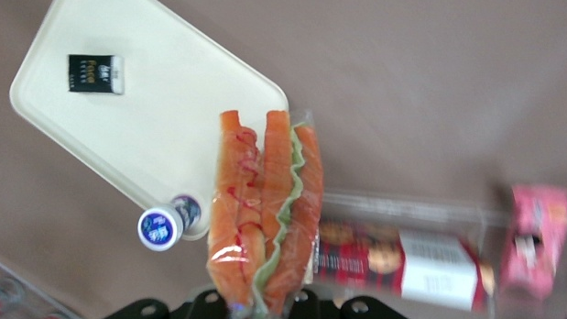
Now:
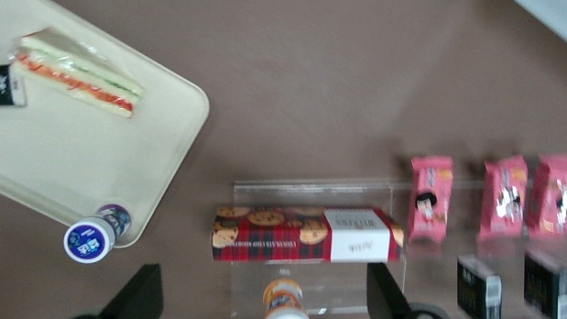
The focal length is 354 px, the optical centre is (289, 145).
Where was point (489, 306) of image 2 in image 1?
out of view
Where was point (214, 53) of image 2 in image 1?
[298, 53]
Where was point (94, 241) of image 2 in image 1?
[164, 229]
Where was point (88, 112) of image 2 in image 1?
[174, 104]
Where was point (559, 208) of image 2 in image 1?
out of view
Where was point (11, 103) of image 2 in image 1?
[110, 90]
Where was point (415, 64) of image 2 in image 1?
[528, 76]
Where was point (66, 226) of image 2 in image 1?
[142, 210]
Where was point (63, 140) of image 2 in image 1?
[150, 129]
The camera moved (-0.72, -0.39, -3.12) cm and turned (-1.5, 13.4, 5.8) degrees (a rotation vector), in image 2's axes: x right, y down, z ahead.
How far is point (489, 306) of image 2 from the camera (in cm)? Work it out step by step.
In image 1: out of view, so can't triangulate
Estimated depth ≈ 42.8 cm
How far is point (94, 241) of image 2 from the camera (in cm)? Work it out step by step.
In image 1: (164, 229)
Lens distortion: small
Corrected for the turn = (164, 229) rotated by (1.5, -13.4, -5.8) degrees = (72, 247)
Shift in x = 72 - 94 = -22 px
Pixels from centre = 72 - 289 = -217 px
Depth = (focal length × move right - pixels from centre × move ahead) / shift = (354 × (-0.72) - (-217) × (-3.12)) / (-22) = (-254.88 - 677.04) / (-22) = -931.92 / (-22) = 42.4 cm
